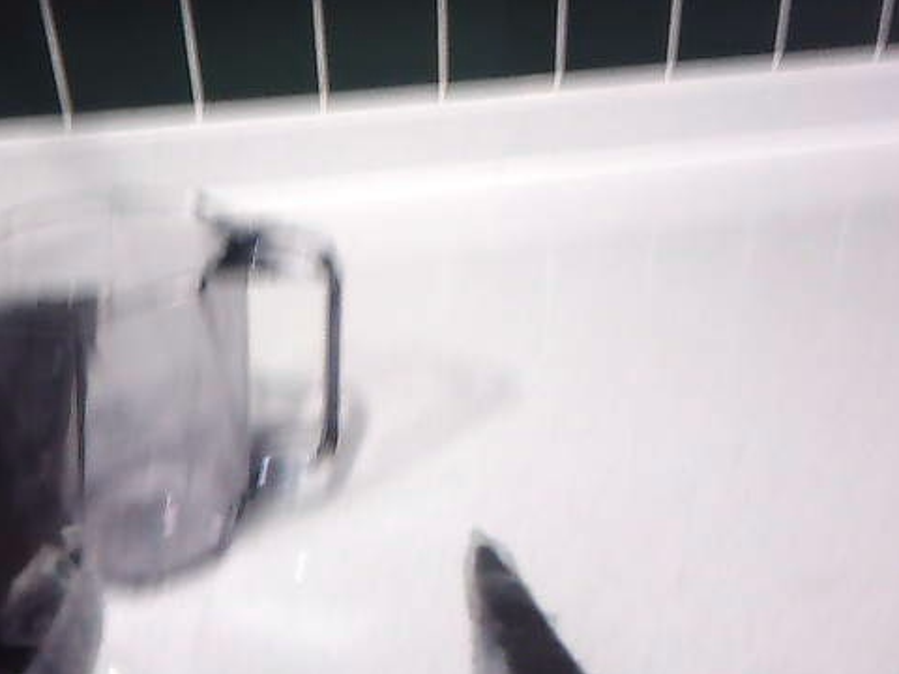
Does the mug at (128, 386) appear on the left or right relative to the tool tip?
Left
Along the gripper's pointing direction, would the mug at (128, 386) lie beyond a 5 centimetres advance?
Yes
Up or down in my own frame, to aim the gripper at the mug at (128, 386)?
Down
